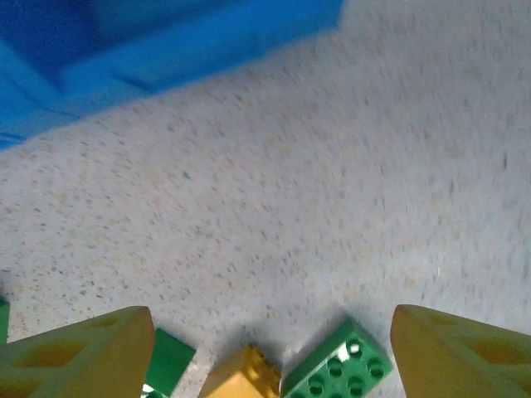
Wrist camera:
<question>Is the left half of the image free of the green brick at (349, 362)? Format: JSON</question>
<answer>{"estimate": "yes"}</answer>
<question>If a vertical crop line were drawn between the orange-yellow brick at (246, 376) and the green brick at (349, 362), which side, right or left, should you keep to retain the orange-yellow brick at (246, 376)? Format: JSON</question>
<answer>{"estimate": "left"}</answer>
